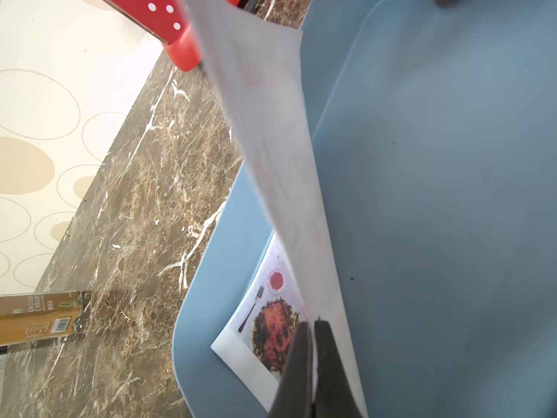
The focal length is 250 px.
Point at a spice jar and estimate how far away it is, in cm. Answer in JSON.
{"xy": [15, 319], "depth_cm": 29.4}
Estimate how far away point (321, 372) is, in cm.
6.9
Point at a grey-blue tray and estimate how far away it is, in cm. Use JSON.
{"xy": [490, 115], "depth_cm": 11.9}
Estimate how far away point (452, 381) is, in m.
0.106
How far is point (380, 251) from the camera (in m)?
0.134
